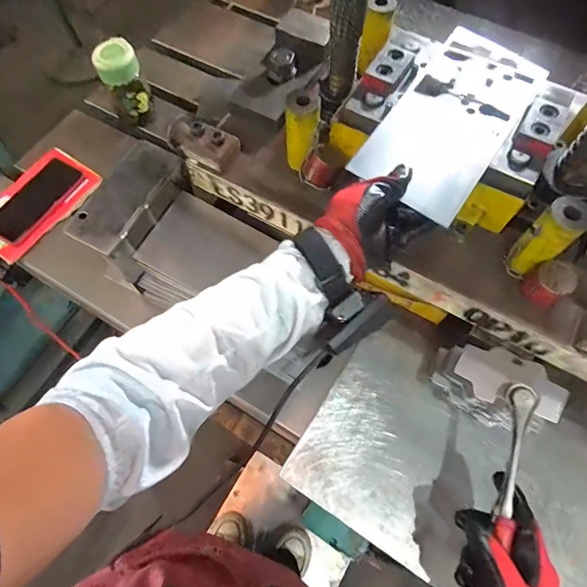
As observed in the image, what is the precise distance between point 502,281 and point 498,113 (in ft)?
0.617

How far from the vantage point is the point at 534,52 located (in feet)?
3.846

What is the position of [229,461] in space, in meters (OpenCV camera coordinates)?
(-0.208, 0.544, 1.333)

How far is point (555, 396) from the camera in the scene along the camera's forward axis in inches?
17.01

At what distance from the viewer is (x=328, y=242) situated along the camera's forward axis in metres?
0.352

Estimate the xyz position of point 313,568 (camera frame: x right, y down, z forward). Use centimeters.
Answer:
(5.7, 77.5, 115.9)

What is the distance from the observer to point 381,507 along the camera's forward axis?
501 millimetres

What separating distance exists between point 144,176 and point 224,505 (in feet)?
3.578

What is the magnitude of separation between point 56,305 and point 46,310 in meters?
0.034

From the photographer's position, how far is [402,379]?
55.8 cm

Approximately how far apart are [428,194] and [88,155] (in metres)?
0.629

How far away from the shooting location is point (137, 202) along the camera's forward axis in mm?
534

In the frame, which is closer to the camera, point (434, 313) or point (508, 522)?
point (508, 522)

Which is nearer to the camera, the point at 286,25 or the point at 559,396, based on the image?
the point at 559,396

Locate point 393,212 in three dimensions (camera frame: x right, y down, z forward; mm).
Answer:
(104, -83, 426)

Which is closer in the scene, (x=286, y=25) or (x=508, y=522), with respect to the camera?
(x=508, y=522)

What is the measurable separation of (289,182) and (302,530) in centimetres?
105.9

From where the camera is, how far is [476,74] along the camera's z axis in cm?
49.0

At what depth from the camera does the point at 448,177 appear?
0.427m

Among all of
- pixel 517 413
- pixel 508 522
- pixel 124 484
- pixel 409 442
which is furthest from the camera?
pixel 409 442

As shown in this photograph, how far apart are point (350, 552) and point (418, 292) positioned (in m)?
0.938

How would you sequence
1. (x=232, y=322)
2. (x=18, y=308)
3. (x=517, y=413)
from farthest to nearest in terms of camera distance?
(x=18, y=308) → (x=517, y=413) → (x=232, y=322)

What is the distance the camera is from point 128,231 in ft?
1.716
